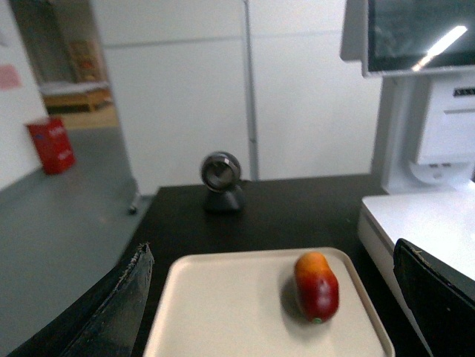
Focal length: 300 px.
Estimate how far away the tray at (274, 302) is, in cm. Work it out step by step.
True size: about 30.5 cm
Endpoints: (159, 302), (370, 302)
Size in pixels = 370 - 159 = 211 px
Distance from the camera = focal length * true size / size in pixels = 300 * 30.5 / 211 = 43.4 cm
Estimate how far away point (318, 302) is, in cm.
38.6
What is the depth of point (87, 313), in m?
0.069
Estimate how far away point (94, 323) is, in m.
0.069
